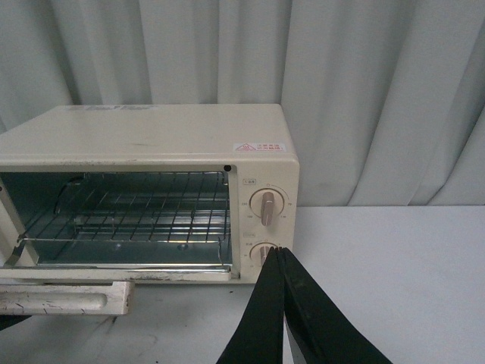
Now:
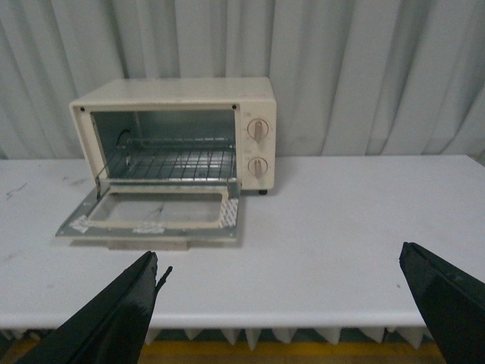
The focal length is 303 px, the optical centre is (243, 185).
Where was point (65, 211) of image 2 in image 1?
hidden
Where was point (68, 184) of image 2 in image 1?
hidden
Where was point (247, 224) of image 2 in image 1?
hidden
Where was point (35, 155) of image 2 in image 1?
hidden
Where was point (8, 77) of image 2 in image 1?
out of view
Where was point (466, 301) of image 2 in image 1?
on the gripper
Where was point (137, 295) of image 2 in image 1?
on the gripper
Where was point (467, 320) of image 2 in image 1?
on the gripper
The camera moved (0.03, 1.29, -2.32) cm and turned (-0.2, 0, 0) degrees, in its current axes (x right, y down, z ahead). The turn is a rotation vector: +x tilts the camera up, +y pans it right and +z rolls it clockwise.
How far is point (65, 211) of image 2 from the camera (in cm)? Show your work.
Same point in image 1: hidden, so can't triangulate
Depth ≈ 58.7 cm
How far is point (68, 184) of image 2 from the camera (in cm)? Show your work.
Same point in image 1: hidden, so can't triangulate
Depth ≈ 69.4 cm
